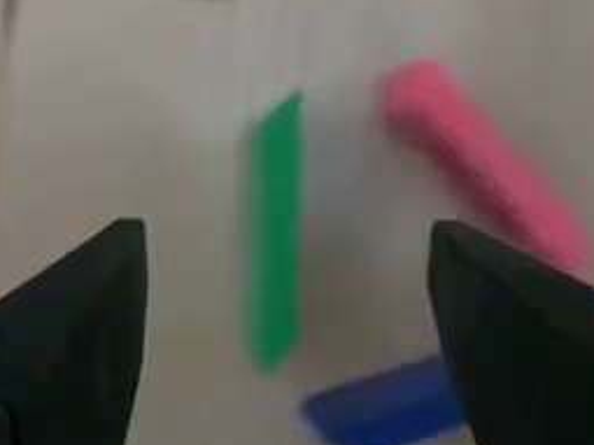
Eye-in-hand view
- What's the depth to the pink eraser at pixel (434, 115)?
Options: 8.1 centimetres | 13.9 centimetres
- 13.9 centimetres
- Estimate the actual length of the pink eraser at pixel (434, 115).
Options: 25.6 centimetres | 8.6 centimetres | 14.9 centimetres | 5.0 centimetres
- 5.0 centimetres
